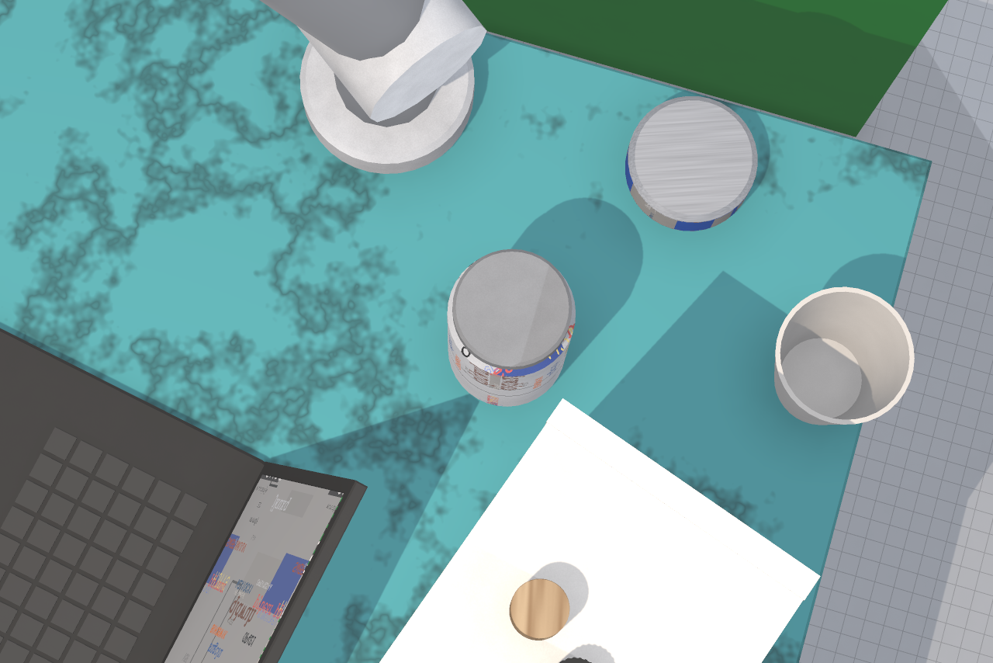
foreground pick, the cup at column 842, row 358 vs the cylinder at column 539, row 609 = cylinder
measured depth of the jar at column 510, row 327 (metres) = 1.34
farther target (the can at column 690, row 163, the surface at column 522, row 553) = can at column 690, row 163
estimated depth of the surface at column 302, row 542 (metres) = 1.30
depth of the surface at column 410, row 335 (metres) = 1.49
